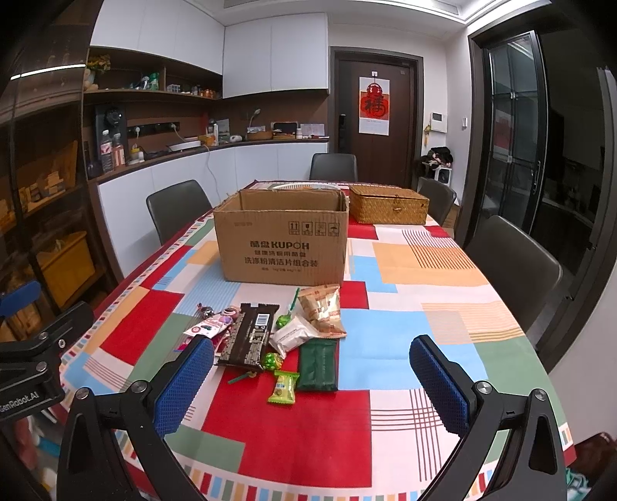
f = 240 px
Depth order question: does pixel <202, 249> come after pixel <273, 337> going away from the camera? Answer yes or no.
=> yes
Which is more close to camera, pixel <427, 82> or pixel <447, 448>? Reply in plain English.
=> Of pixel <427, 82> and pixel <447, 448>, nearest the camera position is pixel <447, 448>.
Tell me the distance from the viewpoint to pixel <168, 201>. Roughly is fine. Reply in plain English.
=> The range from the camera to pixel <168, 201> is 0.93 metres.
Pixel <200, 432> — depth? Roughly is fine. Reply in plain English.
=> In this image, the depth of pixel <200, 432> is roughly 0.20 metres.
So how far away from us is pixel <433, 388> in this picture? Roughly is fine. Reply in plain English.
=> Pixel <433, 388> is at a depth of 0.08 metres.
